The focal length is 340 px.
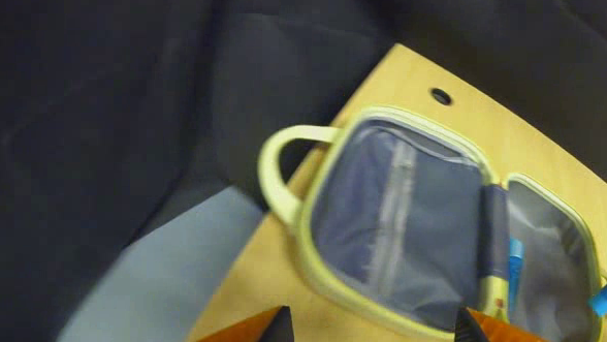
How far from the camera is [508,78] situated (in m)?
0.56

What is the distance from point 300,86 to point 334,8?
0.26 m

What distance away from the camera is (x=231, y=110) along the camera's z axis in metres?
0.95

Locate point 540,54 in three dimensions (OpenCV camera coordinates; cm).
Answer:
(44.3, -26.7, 48.1)

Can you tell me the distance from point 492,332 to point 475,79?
2.206 feet

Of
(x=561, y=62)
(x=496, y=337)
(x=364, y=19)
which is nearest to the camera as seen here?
(x=496, y=337)

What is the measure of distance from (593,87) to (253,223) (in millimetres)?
1128

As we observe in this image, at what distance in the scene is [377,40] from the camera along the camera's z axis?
74.2 cm

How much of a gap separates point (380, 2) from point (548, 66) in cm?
40.8

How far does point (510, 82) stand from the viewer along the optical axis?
567 mm

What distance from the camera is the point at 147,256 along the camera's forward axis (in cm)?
101.2

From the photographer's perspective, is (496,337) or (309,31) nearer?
(496,337)

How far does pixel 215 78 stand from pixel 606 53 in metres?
0.93

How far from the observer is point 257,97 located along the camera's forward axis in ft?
2.99

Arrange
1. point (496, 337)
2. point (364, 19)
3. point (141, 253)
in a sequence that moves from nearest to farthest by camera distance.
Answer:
point (496, 337) < point (364, 19) < point (141, 253)

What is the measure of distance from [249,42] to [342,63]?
9.87 inches

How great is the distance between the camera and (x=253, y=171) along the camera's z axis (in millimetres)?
1106

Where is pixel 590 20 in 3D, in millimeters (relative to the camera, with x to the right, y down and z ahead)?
(481, -316, 355)

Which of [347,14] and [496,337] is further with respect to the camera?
[347,14]

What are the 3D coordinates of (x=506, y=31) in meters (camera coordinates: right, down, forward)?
(0.387, -0.326, 0.513)

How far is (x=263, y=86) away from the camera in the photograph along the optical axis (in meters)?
0.88

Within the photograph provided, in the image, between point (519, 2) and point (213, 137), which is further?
point (213, 137)

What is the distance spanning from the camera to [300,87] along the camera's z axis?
2.882ft
